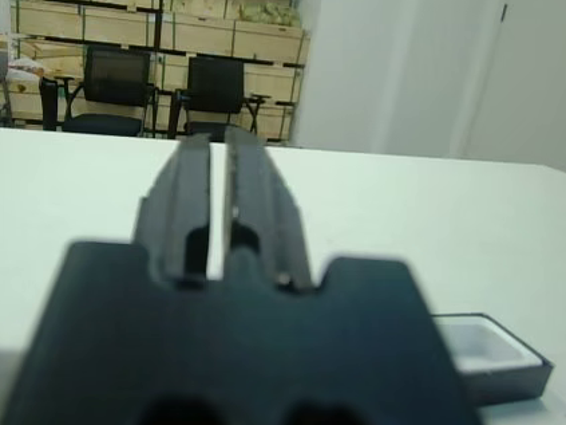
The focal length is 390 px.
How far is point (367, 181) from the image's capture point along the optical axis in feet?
1.95

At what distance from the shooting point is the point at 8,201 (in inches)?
13.82

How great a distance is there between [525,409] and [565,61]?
2.61 metres

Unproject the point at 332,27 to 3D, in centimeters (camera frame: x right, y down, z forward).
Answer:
(35.2, -130.6, 278.1)

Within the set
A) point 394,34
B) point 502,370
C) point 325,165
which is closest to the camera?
point 502,370

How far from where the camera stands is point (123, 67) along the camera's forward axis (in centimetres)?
235.8

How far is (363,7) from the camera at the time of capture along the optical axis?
2762 millimetres

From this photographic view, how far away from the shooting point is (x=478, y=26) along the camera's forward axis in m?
2.91

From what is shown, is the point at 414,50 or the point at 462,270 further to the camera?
the point at 414,50

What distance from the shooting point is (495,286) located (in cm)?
37.9

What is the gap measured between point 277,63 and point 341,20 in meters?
0.57

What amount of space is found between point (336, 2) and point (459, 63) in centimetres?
99.8

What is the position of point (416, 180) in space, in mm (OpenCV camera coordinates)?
(198, -50, 632)

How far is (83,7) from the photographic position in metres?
2.65

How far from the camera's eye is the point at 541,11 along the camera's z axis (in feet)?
7.94

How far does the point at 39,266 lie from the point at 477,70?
3.34 meters

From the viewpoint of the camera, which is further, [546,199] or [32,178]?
[546,199]

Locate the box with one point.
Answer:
(490,353)
